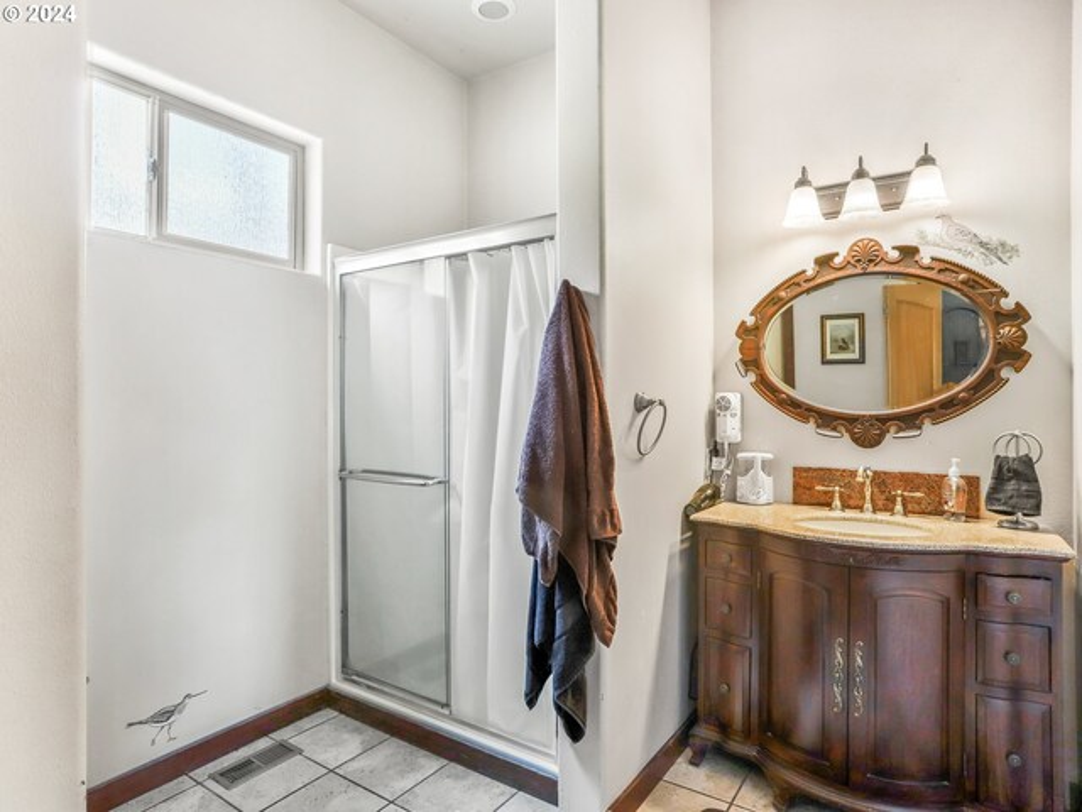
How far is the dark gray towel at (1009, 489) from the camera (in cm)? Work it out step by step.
Opposite edges: (1013, 455), (1013, 515)
Physical span ≈ 20.1 cm
Span in the image = 515 − 455 = 60 px
Focal length ≈ 590 px
Distance from the camera = focal length × physical span ÷ span in the image = 590 × 20.1 ÷ 60 = 197.7 cm
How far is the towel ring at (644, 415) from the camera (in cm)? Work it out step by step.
Opposite edges: (641, 393), (644, 458)
Physical span ≈ 22.4 cm
Span in the image = √((644 − 641)² + (458 − 393)²) = 65 px
Distance from the camera = focal length × physical span ÷ span in the image = 590 × 22.4 ÷ 65 = 203.3 cm
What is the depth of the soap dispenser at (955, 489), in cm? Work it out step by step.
Opposite edges: (955, 457), (955, 520)
Physical span ≈ 22.7 cm
Span in the image = 520 − 457 = 63 px
Distance from the camera = focal length × physical span ÷ span in the image = 590 × 22.7 ÷ 63 = 212.6 cm
